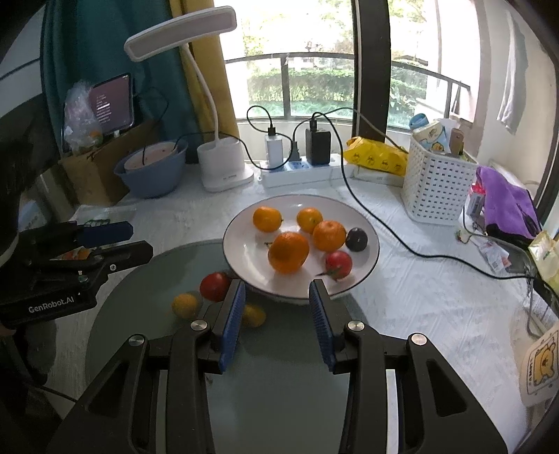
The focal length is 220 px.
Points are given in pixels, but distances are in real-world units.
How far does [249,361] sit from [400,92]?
2.203m

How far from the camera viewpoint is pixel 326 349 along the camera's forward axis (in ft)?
0.256

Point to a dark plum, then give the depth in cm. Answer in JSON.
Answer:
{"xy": [356, 239], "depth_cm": 23.3}

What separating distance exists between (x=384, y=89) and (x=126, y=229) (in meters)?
0.504

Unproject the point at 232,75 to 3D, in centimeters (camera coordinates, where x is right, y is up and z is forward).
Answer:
(-38.7, 137.0, 155.0)

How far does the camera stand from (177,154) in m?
0.348

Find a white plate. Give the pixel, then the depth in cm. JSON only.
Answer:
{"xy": [241, 255], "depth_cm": 24.4}

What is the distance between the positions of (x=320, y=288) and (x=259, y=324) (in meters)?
0.096

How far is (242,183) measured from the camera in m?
0.406

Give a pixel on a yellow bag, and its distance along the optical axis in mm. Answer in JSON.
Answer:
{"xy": [375, 157], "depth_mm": 360}

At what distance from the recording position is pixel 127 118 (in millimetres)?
402

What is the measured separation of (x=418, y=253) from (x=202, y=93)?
1.508 ft

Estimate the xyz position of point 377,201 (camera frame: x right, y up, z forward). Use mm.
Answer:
(171, 46, 335)

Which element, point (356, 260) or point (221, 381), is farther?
point (356, 260)

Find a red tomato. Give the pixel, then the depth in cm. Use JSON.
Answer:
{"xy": [215, 286], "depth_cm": 20.1}

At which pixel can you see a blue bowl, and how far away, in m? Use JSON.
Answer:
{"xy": [150, 171], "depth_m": 0.327}

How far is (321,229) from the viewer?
239 millimetres

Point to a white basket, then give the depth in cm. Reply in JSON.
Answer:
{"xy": [436, 185], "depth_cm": 23.9}

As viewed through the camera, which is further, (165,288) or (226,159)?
(226,159)

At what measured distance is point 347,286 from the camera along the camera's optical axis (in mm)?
186

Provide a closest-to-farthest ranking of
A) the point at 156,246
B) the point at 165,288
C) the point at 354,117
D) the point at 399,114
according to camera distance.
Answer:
1. the point at 165,288
2. the point at 156,246
3. the point at 354,117
4. the point at 399,114

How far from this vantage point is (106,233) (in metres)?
0.153

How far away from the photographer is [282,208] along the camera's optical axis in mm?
306
